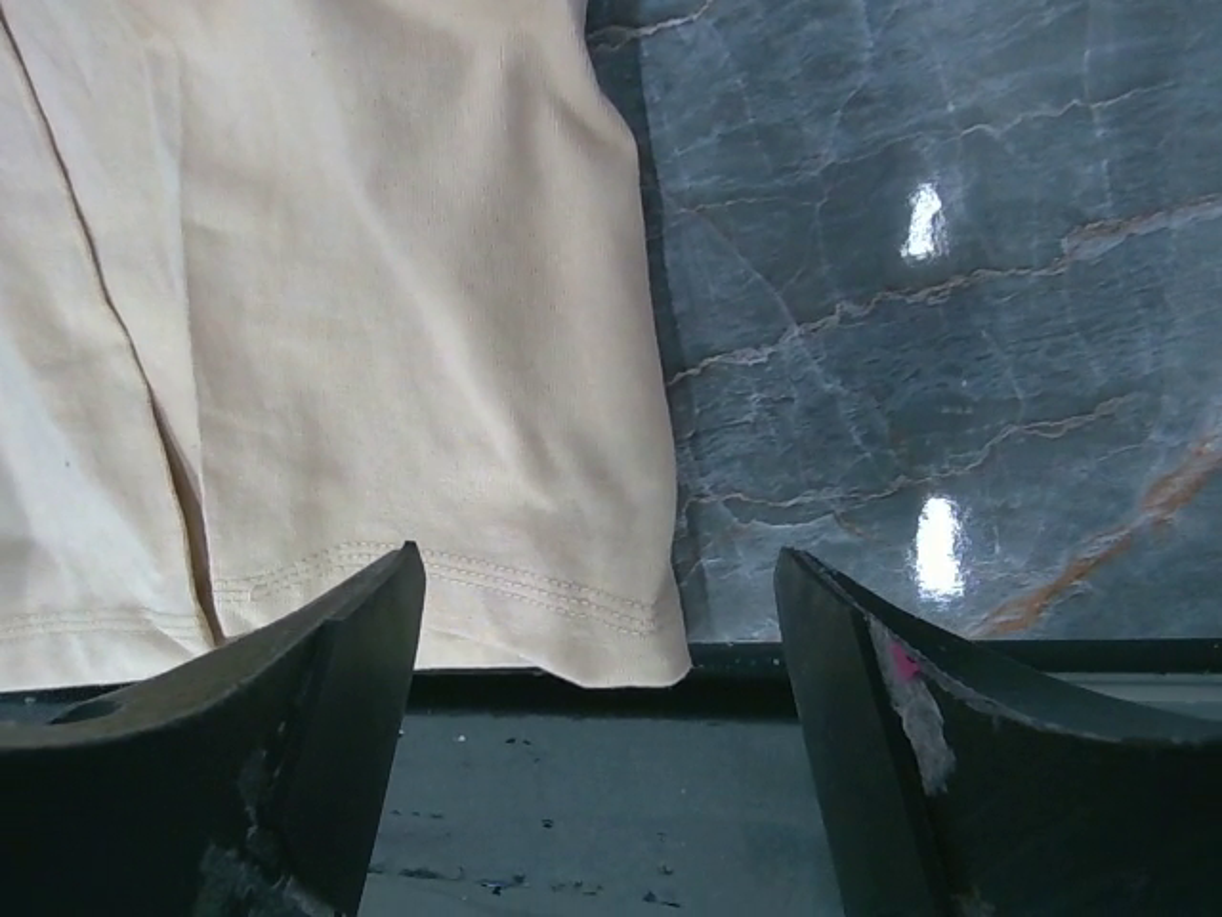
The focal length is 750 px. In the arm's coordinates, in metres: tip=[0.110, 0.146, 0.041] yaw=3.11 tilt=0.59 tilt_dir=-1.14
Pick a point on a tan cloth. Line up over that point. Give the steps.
Tan cloth: pixel (337, 228)
Spot straight below the gripper: (625, 521)
Error right in the picture ≈ -0.072 m
Error up in the picture ≈ 0.062 m
Picture right, in the arm's axes = (cos(yaw), sin(yaw)) = (cos(3.11), sin(3.11)) = (-1.000, 0.032)
Picture up, in the arm's axes = (-sin(yaw), cos(yaw)) = (-0.032, -1.000)
Move = error right · picture right + error up · picture up = -0.072 · (-1.000, 0.032) + 0.062 · (-0.032, -1.000) = (0.070, -0.064) m
New position = tip + move = (0.110, 0.146) + (0.070, -0.064) = (0.180, 0.082) m
Distance to move = √(0.070² + (-0.064)²) = 0.095 m
Lined up before moving (within 0.02 m)? 0.095 ≥ 0.02, so no
